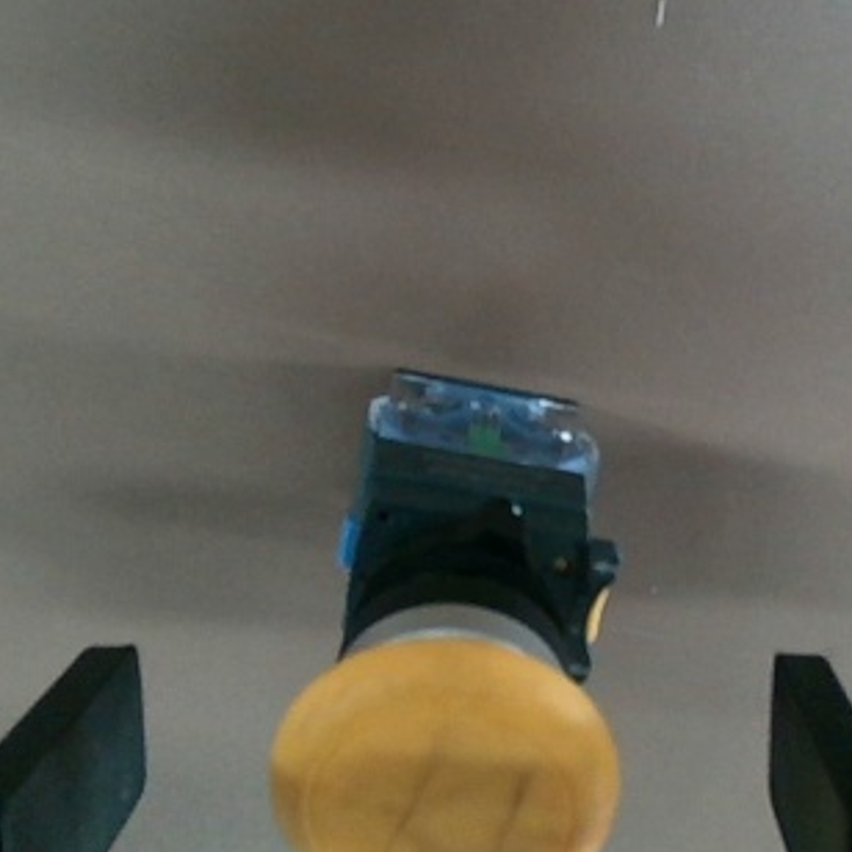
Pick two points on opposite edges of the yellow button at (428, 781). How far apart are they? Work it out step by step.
Physical size: about 3.8 cm
Edges: (272, 781), (618, 781)
Apparent size = 618 - 272 = 346 px
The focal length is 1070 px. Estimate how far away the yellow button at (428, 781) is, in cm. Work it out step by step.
Depth = focal length * physical size / apparent size = 1070 * 3.8 / 346 = 11.8 cm
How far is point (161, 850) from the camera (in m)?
0.215
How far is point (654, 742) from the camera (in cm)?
20.9
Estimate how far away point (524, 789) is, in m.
0.115
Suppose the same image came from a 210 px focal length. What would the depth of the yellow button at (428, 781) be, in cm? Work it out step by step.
Depth = focal length * physical size / apparent size = 210 * 3.8 / 346 = 2.3 cm
